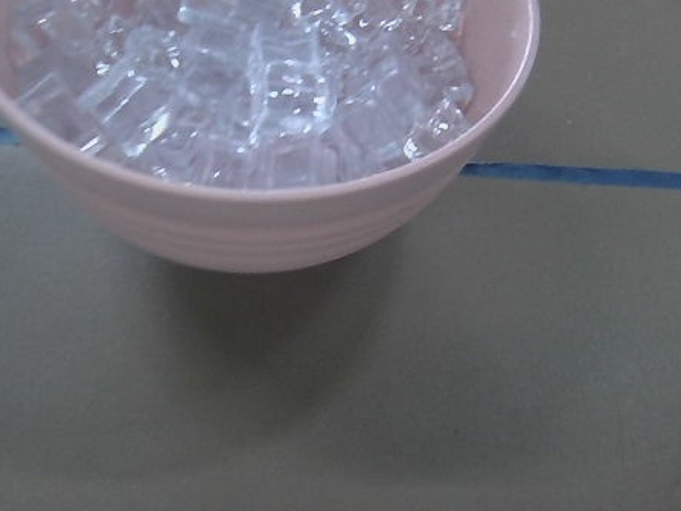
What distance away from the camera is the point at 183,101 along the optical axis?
255mm

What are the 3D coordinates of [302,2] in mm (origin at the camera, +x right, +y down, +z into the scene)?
(-16, -105, 300)

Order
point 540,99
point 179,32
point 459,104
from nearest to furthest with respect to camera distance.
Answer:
point 459,104
point 179,32
point 540,99

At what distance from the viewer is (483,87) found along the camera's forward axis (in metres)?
0.275

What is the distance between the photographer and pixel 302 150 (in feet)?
0.801

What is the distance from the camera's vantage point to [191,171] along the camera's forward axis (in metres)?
0.240

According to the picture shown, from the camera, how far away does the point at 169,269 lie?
29.1cm

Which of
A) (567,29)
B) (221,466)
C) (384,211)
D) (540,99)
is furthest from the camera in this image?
(567,29)

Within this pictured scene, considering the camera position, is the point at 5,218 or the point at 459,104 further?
the point at 5,218

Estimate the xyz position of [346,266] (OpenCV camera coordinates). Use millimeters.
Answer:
(2, 5, 303)

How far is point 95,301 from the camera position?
0.279 meters

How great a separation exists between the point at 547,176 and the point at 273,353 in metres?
0.162

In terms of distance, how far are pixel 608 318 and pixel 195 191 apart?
0.192 meters

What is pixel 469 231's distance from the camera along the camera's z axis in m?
0.322

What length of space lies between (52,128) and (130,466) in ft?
0.390

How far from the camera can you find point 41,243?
0.956 ft

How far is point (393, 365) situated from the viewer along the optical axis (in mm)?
278

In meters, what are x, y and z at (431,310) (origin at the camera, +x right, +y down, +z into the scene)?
(0.038, 0.023, 0.295)

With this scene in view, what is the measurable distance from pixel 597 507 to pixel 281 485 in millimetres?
113

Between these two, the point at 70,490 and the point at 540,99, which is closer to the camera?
the point at 70,490

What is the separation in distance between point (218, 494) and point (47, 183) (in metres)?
0.160

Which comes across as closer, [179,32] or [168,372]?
[168,372]

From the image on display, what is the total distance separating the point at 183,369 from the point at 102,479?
0.162 feet
